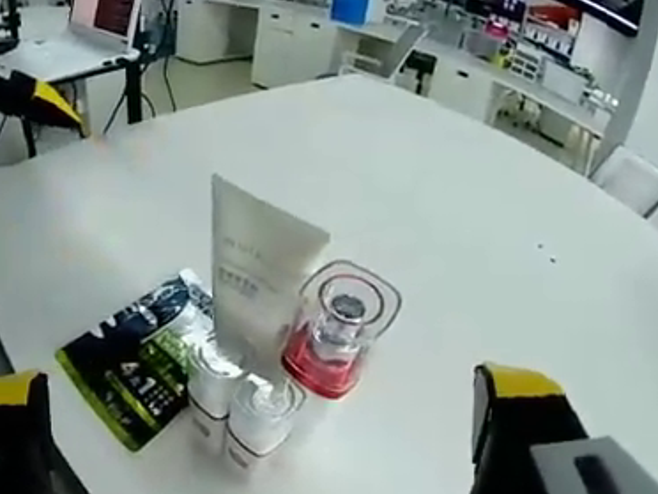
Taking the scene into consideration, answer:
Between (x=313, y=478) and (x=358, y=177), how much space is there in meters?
0.440

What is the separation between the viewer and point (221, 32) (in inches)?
123.45

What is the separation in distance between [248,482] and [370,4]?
10.300 ft

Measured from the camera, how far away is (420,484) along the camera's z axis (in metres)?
0.239

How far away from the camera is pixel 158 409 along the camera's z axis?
0.773 ft

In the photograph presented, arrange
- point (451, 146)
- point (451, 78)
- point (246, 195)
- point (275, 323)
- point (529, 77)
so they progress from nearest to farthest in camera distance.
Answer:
point (246, 195) < point (275, 323) < point (451, 146) < point (451, 78) < point (529, 77)

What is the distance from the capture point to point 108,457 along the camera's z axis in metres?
0.197

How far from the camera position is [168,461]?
212 mm

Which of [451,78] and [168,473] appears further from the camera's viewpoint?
[451,78]

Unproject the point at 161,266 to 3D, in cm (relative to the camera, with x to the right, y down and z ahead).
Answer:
(-16.6, 2.2, 34.7)

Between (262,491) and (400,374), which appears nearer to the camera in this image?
(262,491)

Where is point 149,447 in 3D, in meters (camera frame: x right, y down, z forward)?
(-0.118, 0.146, 0.215)

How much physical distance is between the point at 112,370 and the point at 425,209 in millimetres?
453

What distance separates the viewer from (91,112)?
168.8 centimetres

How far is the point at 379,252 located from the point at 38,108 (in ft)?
1.235

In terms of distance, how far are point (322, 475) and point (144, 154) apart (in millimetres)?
488

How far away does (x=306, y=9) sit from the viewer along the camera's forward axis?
265.4cm

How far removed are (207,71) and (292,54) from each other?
39.76 inches

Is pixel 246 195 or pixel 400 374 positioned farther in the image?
pixel 400 374

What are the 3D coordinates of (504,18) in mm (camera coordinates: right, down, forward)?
(2279, -2624, 3549)

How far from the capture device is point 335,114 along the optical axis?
30.37 inches

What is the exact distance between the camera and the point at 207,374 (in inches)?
6.28

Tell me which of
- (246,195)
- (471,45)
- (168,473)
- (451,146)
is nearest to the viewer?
(246,195)
